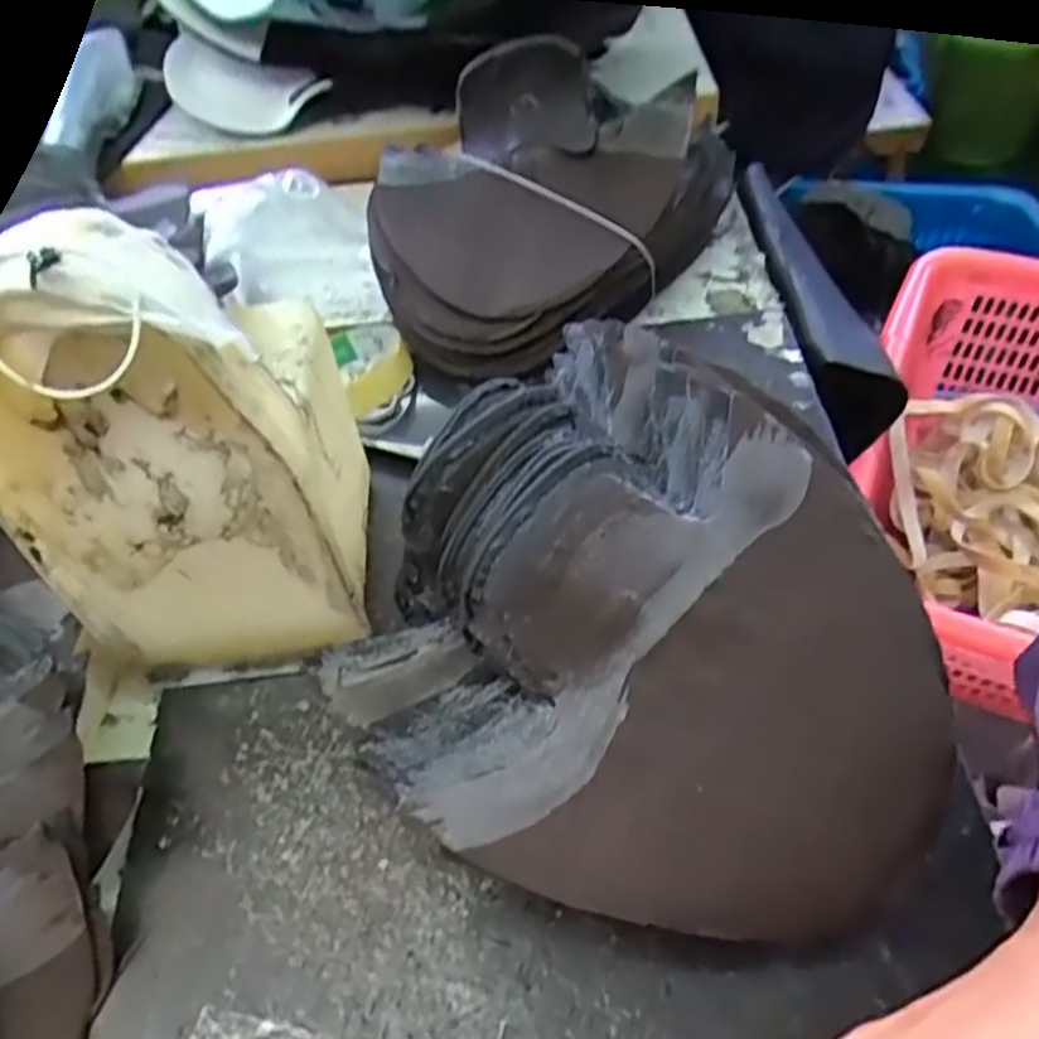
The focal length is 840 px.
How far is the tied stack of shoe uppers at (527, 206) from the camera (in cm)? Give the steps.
Endpoints: (367, 206), (724, 206)
True size ~ 21.3 cm
Size in the image = 724 - 367 = 357 px
Depth = focal length * true size / size in the image = 840 * 21.3 / 357 = 50.1 cm
